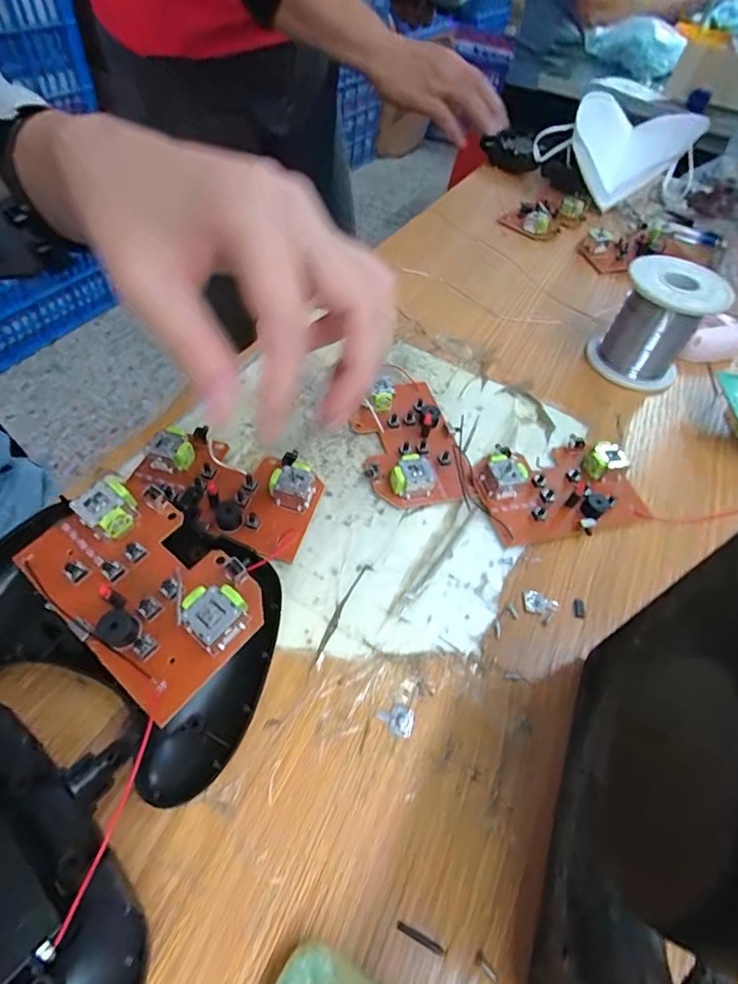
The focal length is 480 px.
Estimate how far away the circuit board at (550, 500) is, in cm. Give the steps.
Opposite edges: (477, 502), (626, 474)
True span ≈ 8.0 cm
Span in the image = sqrt((626 - 477)^2 + (502 - 474)^2) = 152 px
Distance = focal length * true span / span in the image = 480 * 8.0 / 152 = 25.3 cm
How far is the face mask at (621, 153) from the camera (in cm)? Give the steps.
Opposite edges: (546, 128), (686, 192)
True span ≈ 16.1 cm
Span in the image = sqrt((686 - 546)^2 + (192 - 128)^2) = 154 px
Distance = focal length * true span / span in the image = 480 * 16.1 / 154 = 50.2 cm
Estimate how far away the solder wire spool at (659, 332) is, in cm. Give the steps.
Opposite edges: (692, 262), (625, 388)
True span ≈ 9.6 cm
Span in the image = sqrt((692 - 625)^2 + (388 - 262)^2) = 143 px
Distance = focal length * true span / span in the image = 480 * 9.6 / 143 = 32.2 cm
